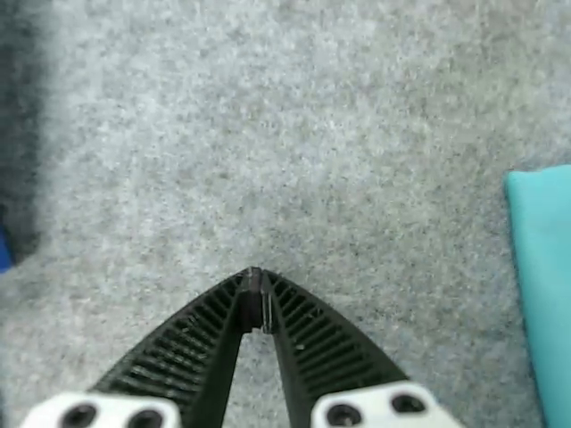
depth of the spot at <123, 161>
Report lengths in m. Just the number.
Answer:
0.125
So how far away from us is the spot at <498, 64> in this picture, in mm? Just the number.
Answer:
126
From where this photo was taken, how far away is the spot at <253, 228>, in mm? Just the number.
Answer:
126
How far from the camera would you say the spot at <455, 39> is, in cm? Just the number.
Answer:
12.6
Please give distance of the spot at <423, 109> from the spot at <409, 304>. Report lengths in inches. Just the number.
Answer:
2.4
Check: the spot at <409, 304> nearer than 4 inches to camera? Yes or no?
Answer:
No
